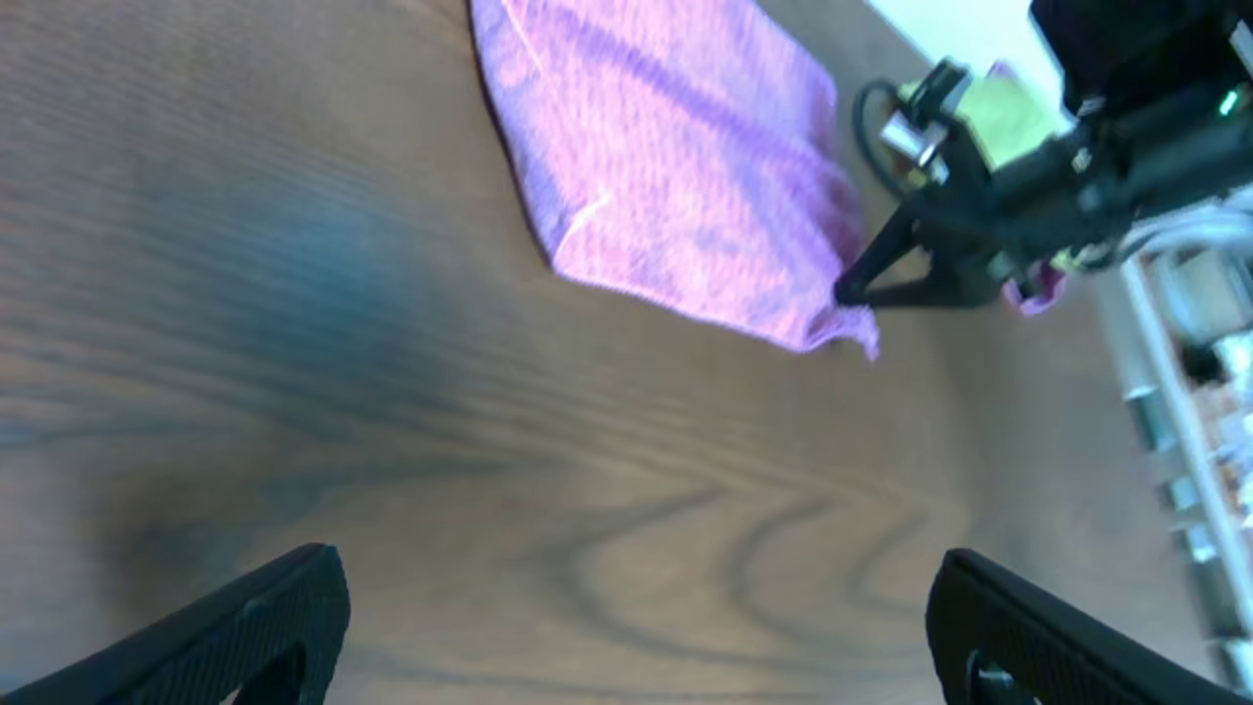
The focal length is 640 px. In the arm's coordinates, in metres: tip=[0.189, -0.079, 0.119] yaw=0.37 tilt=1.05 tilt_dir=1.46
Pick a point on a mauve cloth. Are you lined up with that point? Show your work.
Mauve cloth: at (662, 98)
Spot straight below the gripper: (340, 604)
Gap right in the image ≈ 0.119 m
Gap up in the image ≈ 0.269 m
Image right, in the arm's axes = (cos(yaw), sin(yaw)) = (cos(0.37), sin(0.37)) = (0.932, 0.362)
Image up, in the arm's axes = (-sin(yaw), cos(yaw)) = (-0.362, 0.932)
Move = gap right × image right + gap up × image up = 0.119 × (0.932, 0.362) + 0.269 × (-0.362, 0.932) = (0.014, 0.294) m
Goal = tip + move = (0.189, -0.079) + (0.014, 0.294) = (0.203, 0.215) m
Length of the move = √(0.014² + 0.294²) = 0.294 m
Lined up (within 0.02 m)? 0.294 ≥ 0.02, so no
